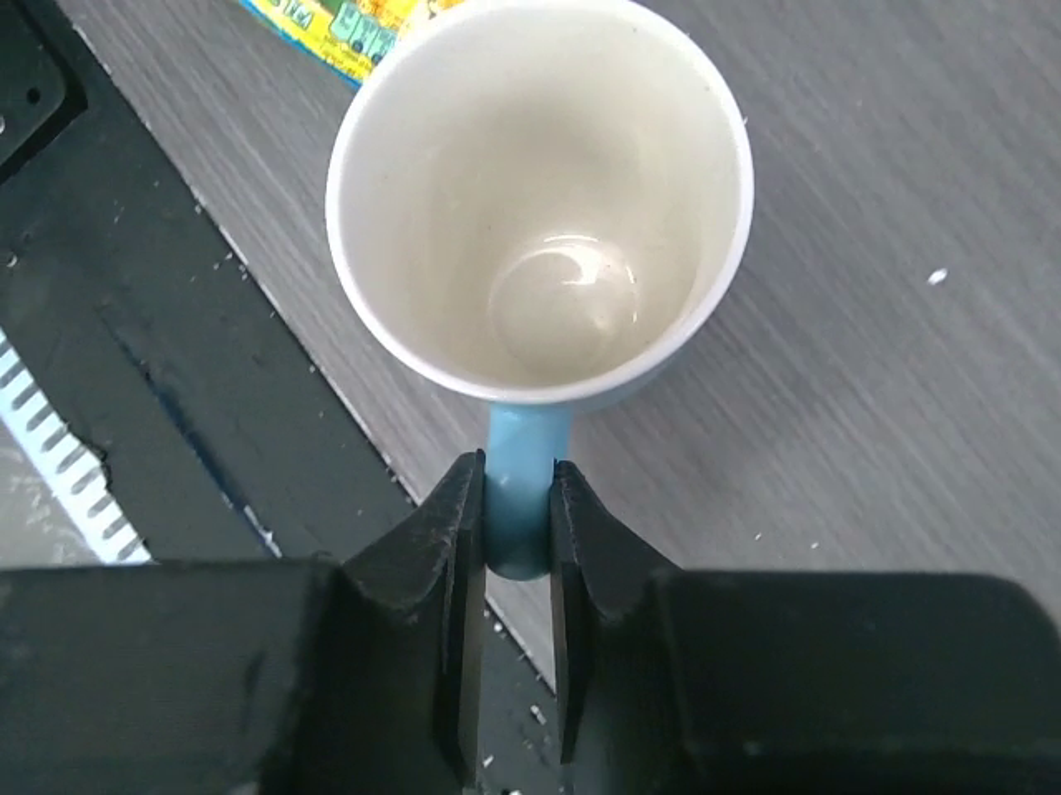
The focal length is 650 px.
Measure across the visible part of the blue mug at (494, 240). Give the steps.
Physical size ≈ 7.6 cm
Opposite edges: (337, 139), (673, 355)
Apparent size = √((673 - 337)² + (355 - 139)²) = 399 px
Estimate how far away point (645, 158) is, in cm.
15.3
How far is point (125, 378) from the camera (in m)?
0.257
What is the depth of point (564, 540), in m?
0.096
